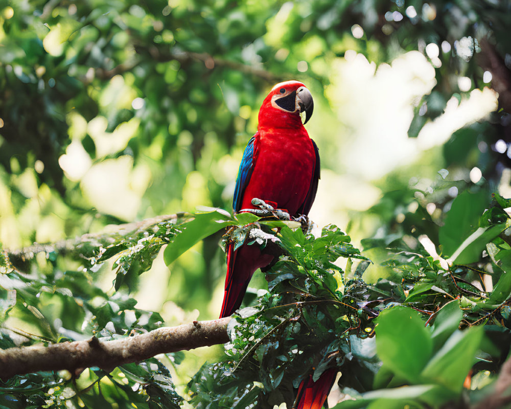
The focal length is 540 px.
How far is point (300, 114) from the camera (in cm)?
179.8
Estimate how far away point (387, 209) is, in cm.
218.6
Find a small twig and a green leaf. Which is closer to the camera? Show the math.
Small twig: at (88, 238), depth ≈ 173.8 cm
Green leaf: at (403, 342), depth ≈ 87.6 cm
Compare the depths: 87.6 < 173.8
Closer to the camera: green leaf
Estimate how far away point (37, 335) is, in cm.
164.7
